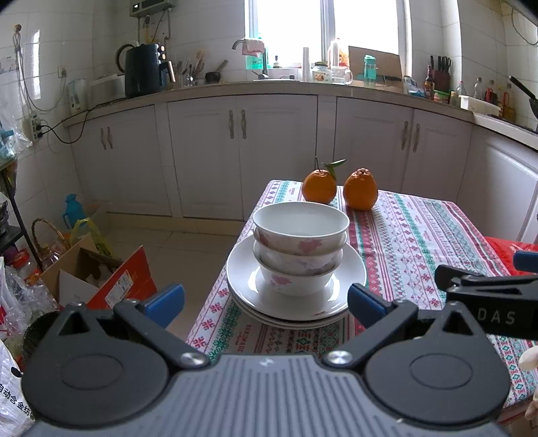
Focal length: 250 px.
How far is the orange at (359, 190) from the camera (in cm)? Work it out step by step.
Physical size ≈ 8.8 cm
Endpoints: (353, 172), (367, 210)
Size in the image = sqrt((367 - 353)^2 + (210 - 172)^2) = 40 px
Depth = focal length * physical size / size in the image = 250 * 8.8 / 40 = 55.0 cm
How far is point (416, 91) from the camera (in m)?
1.178
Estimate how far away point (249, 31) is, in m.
1.277
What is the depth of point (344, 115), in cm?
101.9
